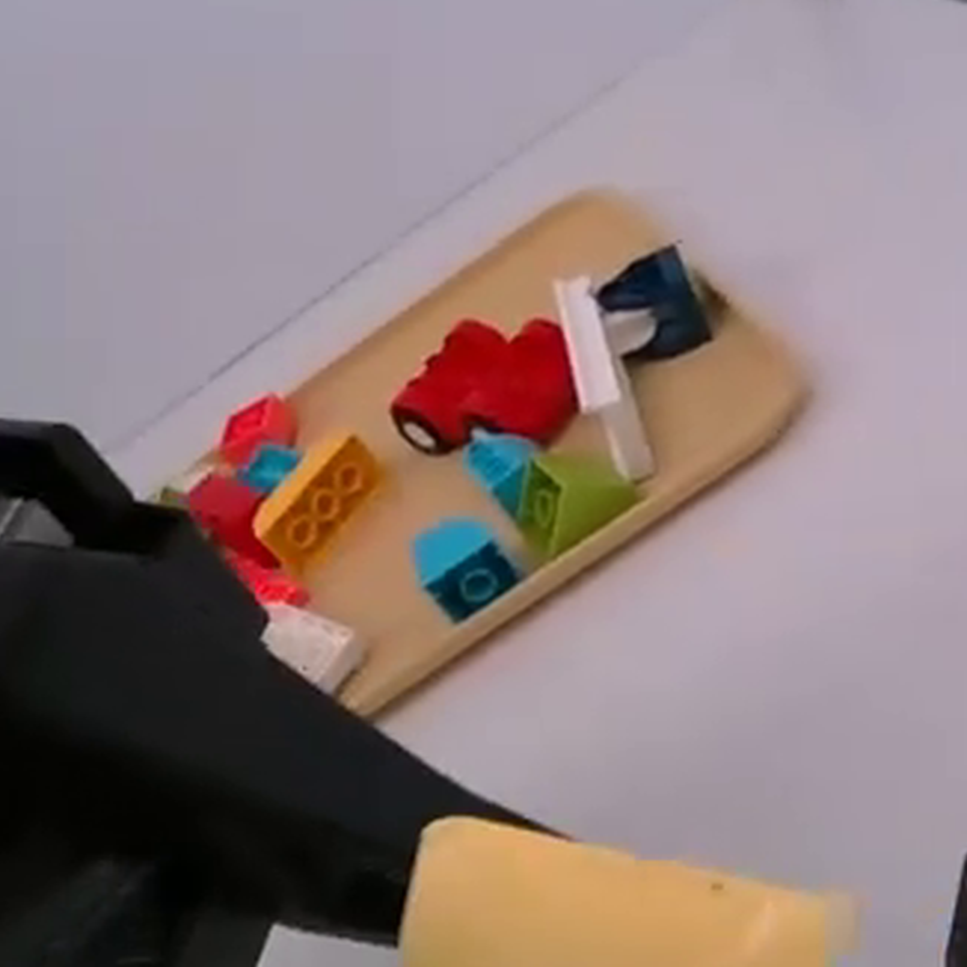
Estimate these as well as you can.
Q1. Starting at the car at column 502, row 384 in the picture, which horizontal direction leads toward the paler yellow studded block at column 339, row 473, left or right?
A1. left

Q2. Should I advise someone starting from the paler yellow studded block at column 339, row 473 to search to the right in the image for the car?
A2. yes

